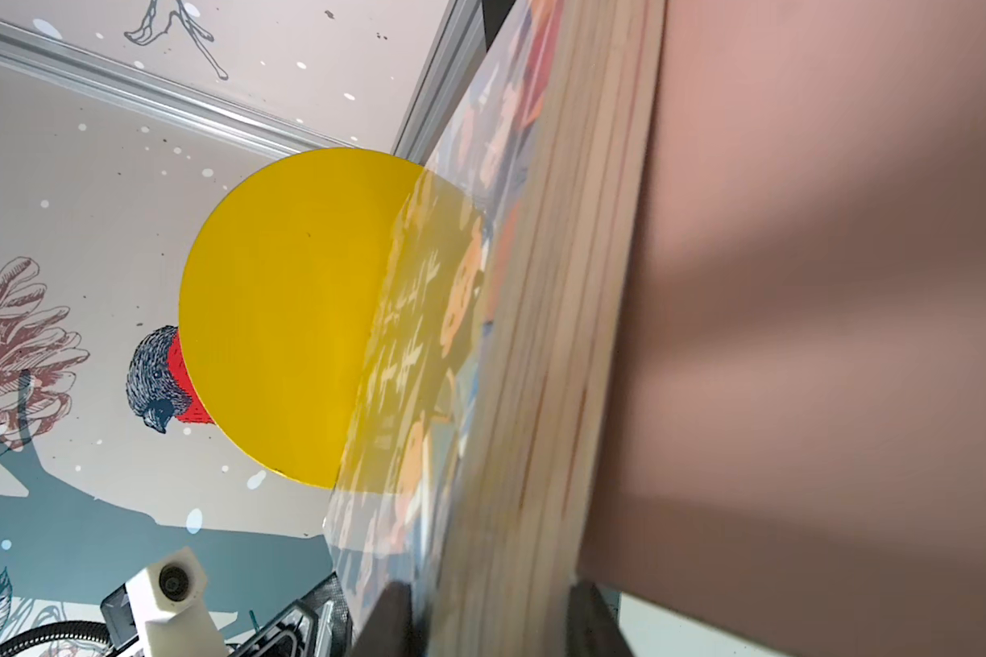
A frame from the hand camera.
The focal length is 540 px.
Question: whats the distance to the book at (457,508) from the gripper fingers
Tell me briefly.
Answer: Roughly 1.9 centimetres.

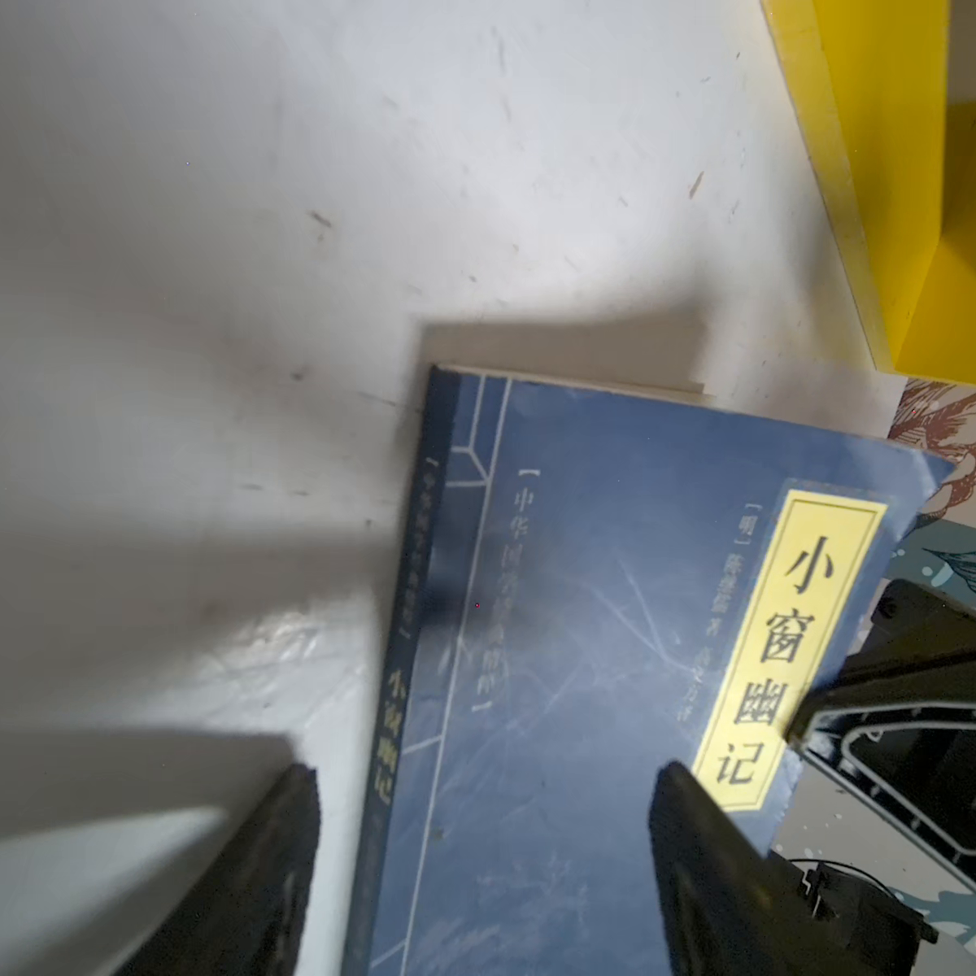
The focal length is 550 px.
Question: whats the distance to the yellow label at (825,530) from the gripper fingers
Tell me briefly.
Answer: Roughly 9.9 centimetres.

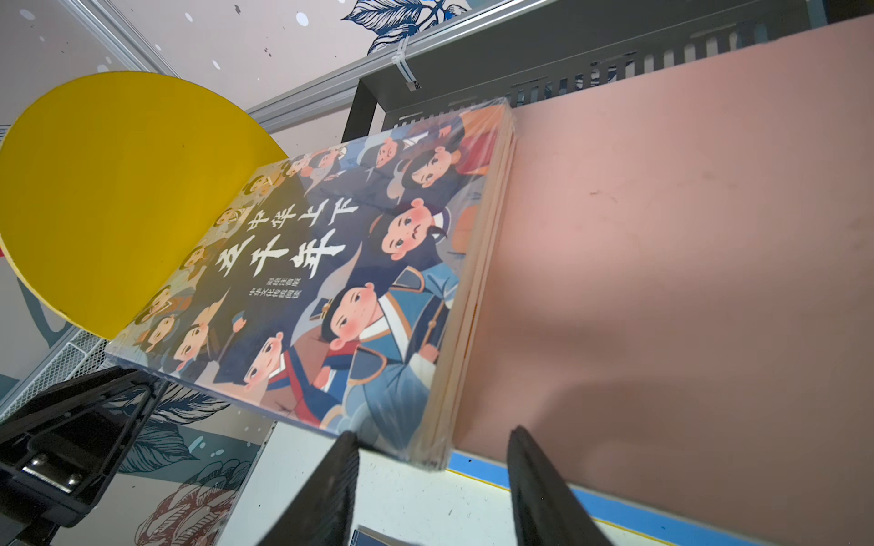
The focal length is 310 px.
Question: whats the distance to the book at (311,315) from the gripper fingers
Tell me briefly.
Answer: Roughly 8.7 centimetres.

